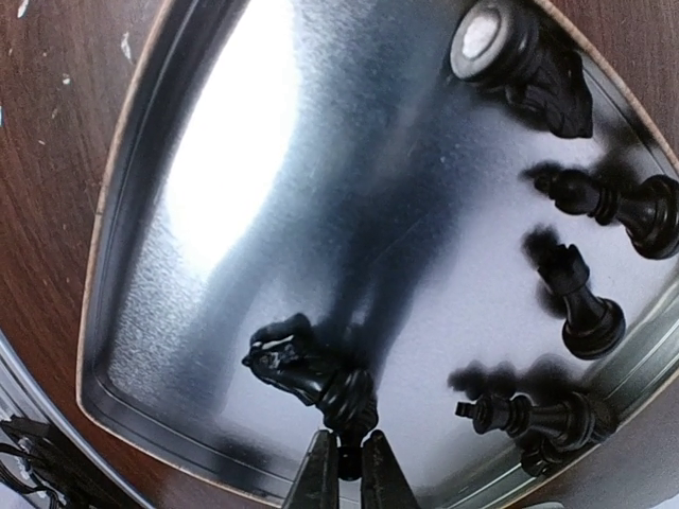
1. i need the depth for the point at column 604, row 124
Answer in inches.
Estimated at 2.4 inches.
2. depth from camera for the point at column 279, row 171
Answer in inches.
It's 2.8 inches away.
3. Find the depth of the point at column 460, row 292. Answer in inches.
About 3.3 inches from the camera.
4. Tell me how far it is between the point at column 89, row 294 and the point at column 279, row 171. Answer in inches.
roughly 2.3 inches
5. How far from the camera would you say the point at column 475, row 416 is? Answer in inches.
3.5 inches.
